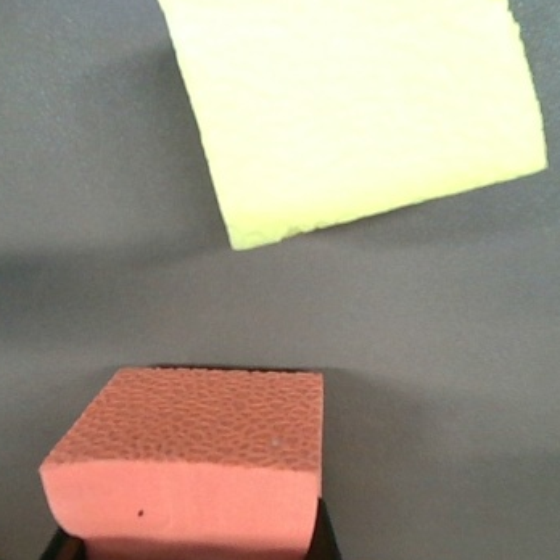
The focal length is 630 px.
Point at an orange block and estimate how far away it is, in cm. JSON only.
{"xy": [189, 441], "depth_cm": 13.4}
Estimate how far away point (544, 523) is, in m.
0.187
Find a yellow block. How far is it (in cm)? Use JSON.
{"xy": [350, 63], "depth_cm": 10.9}
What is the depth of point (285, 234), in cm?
11.8
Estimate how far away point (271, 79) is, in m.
0.111
